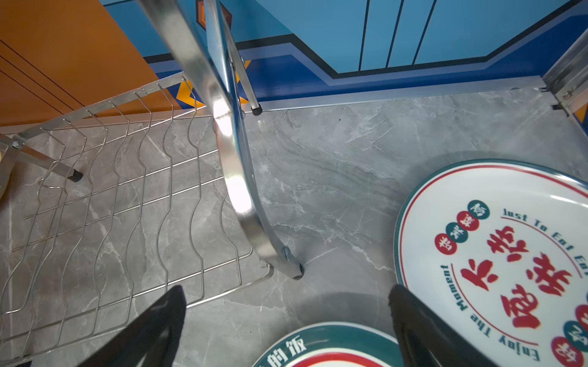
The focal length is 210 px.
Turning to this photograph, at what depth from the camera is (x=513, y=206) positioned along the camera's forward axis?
199mm

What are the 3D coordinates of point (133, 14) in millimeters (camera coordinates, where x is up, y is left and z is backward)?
(197, 198, -265)

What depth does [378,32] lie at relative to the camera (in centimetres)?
26.1

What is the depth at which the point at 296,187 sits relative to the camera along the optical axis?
0.842 ft

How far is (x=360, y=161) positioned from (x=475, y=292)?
0.505ft

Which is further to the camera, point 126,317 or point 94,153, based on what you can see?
point 94,153

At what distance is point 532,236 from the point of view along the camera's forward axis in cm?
18.7

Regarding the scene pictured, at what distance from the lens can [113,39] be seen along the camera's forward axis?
29.5cm

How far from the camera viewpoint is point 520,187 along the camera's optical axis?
0.651 feet

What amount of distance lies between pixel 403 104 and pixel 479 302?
22.2 centimetres

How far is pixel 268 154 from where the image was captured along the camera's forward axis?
0.287 m

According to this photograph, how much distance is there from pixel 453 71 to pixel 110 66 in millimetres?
525

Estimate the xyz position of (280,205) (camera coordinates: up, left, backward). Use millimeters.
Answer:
(-31, 8, -250)

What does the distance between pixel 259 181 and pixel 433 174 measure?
0.640ft

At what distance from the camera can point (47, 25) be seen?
0.284m

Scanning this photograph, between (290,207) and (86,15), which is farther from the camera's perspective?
(86,15)

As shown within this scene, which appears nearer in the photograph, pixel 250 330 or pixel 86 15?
pixel 250 330

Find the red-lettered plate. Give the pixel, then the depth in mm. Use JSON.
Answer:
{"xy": [496, 248], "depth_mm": 188}
